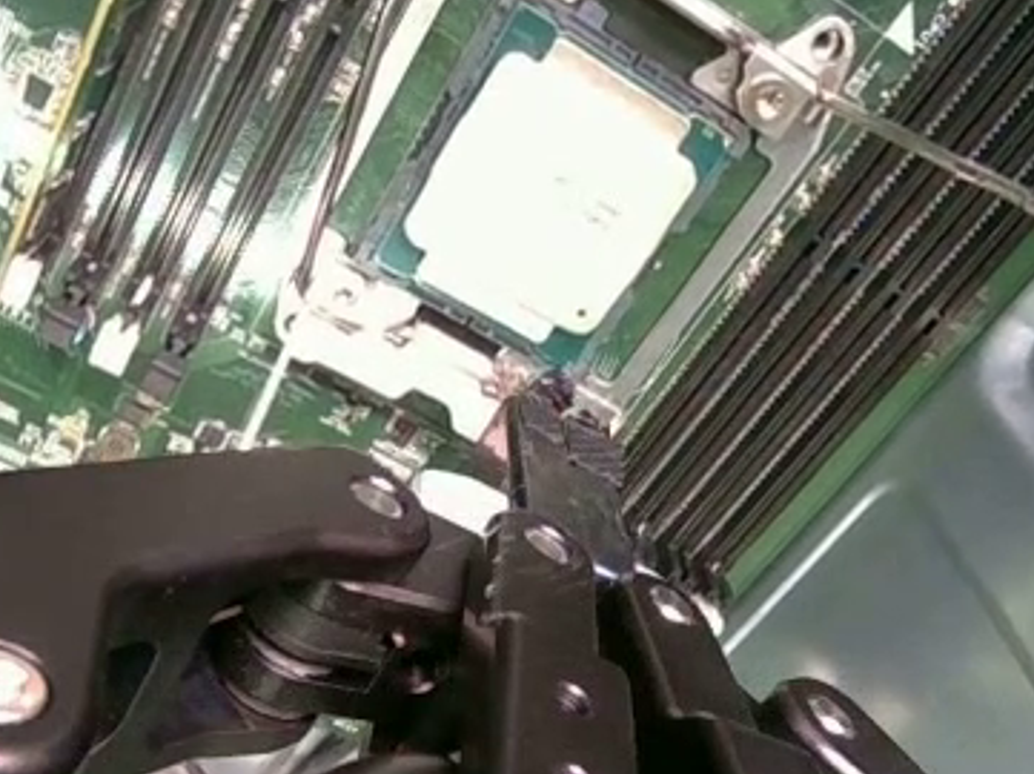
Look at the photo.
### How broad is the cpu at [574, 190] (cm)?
4.3

